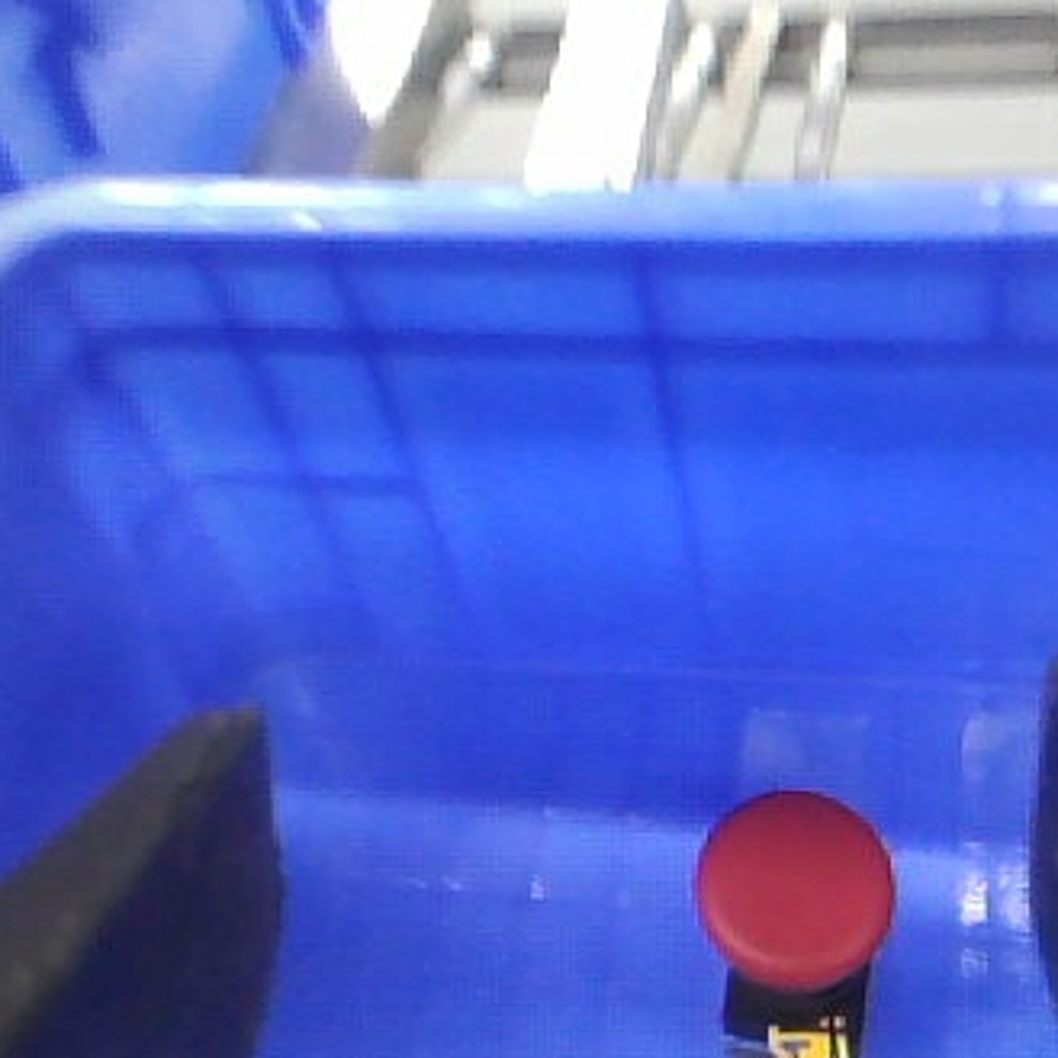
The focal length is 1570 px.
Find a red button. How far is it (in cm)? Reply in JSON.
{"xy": [792, 876], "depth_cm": 30.3}
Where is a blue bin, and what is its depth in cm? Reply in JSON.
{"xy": [590, 522], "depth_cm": 37.2}
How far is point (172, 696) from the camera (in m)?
0.39
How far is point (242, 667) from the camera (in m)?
0.42
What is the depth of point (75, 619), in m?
0.35
